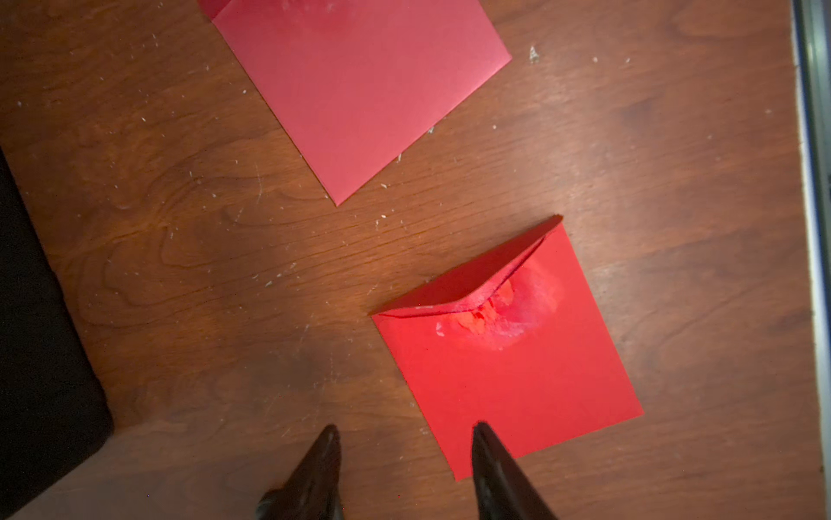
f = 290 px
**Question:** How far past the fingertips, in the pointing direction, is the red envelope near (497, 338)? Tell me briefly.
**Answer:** I'd say 6.9 cm.

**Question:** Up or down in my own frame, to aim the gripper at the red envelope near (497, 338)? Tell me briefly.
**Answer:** It's down.

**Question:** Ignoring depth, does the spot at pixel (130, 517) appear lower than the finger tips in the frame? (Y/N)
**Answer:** Y.

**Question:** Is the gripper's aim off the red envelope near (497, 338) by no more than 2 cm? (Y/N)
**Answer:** N

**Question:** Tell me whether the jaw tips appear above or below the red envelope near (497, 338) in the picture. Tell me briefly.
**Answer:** The jaw tips appear below the red envelope near (497, 338) in the picture.

